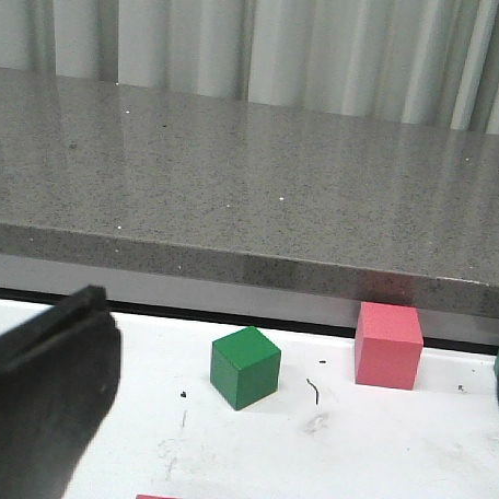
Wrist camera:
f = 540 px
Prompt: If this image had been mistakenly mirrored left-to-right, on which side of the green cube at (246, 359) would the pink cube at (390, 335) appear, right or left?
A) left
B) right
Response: A)

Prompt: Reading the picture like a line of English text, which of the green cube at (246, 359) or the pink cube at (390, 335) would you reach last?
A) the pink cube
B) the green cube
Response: A)

